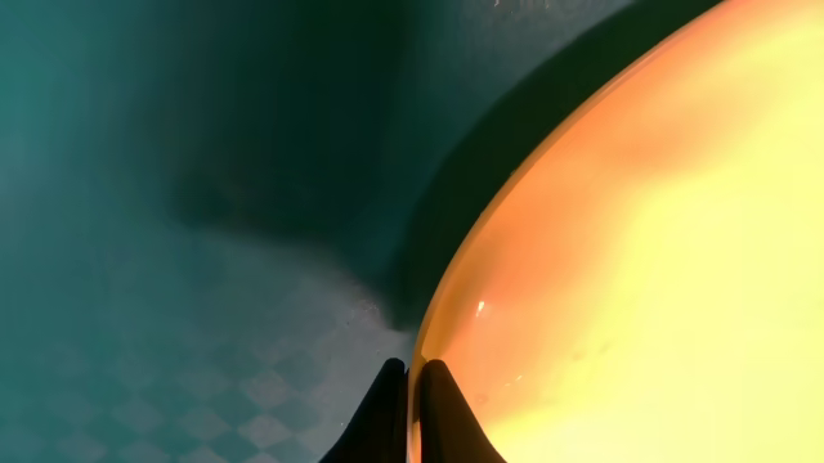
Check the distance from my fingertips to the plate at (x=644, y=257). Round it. 7 cm.
